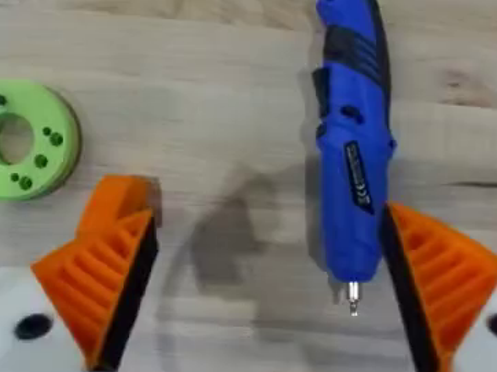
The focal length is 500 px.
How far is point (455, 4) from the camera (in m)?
0.383
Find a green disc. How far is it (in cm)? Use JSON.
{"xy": [4, 99], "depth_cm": 36.0}
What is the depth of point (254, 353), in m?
0.376
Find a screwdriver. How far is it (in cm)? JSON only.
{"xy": [352, 77], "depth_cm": 34.4}
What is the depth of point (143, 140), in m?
0.380
